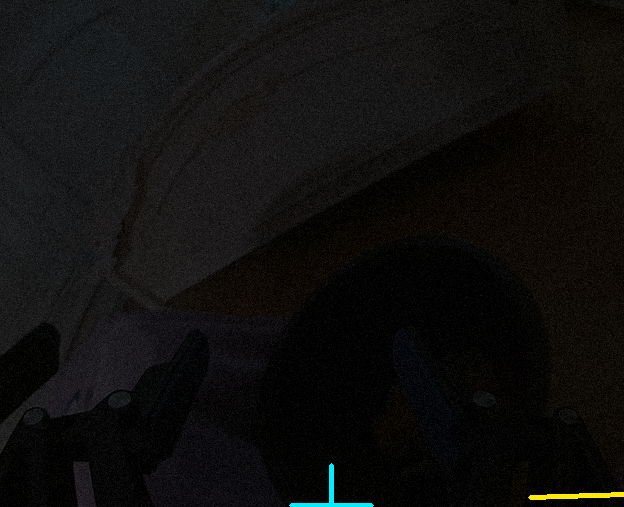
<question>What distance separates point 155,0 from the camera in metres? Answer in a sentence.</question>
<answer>The image puts point 155,0 at a depth of 1.93 meters.</answer>
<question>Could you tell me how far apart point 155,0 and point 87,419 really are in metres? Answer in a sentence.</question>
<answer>The 3D distance between point 155,0 and point 87,419 comes to 3.25 meters.</answer>
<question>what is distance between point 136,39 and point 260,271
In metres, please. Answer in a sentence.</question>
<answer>The actual distance between point 136,39 and point 260,271 is close to 2.67 meters.</answer>
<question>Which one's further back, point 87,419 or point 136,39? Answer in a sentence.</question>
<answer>Of point 87,419 and point 136,39, the one with the larger depth is point 136,39.</answer>
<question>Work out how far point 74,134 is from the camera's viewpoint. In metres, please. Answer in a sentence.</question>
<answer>The image puts point 74,134 at a depth of 2.13 meters.</answer>
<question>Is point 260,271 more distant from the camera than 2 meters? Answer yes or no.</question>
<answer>No.</answer>
